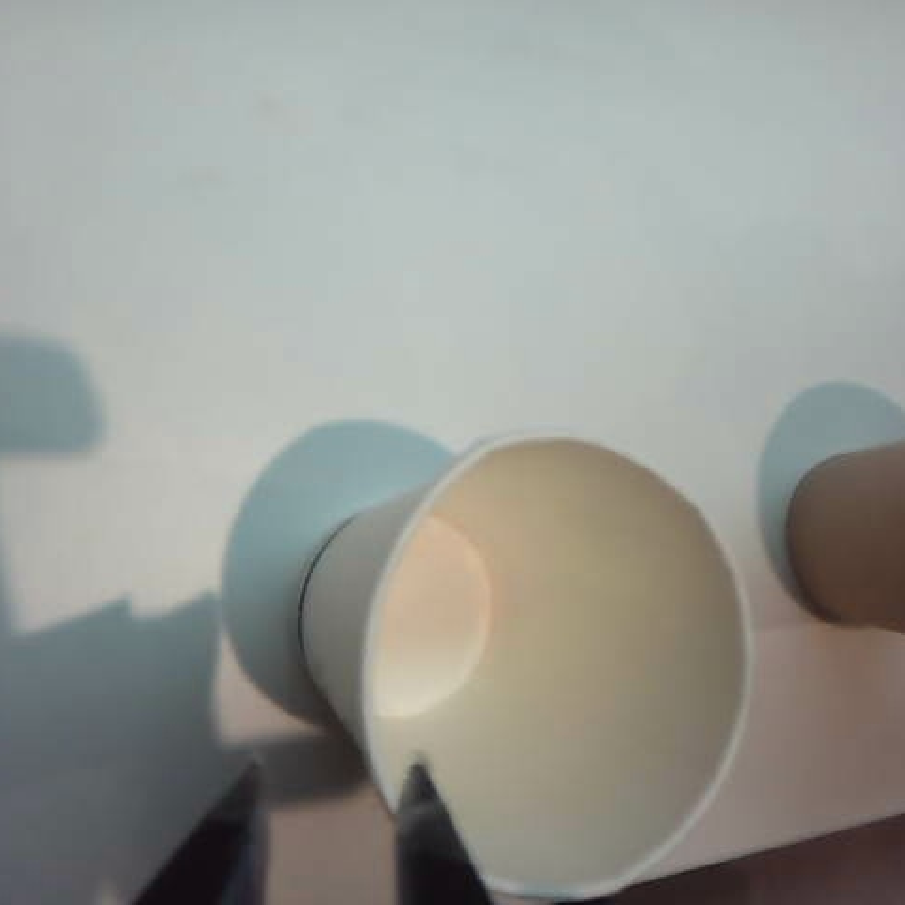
Could you estimate how far the tan cup seen at (896, 526) is from the camera, in centimeters? Tell me briefly.
Its depth is about 22.2 cm.
From the jaws, how far left or right is the tan cup seen at (896, 526), in centimeters? Tell me briefly.
Probably 13.1 cm to the right.
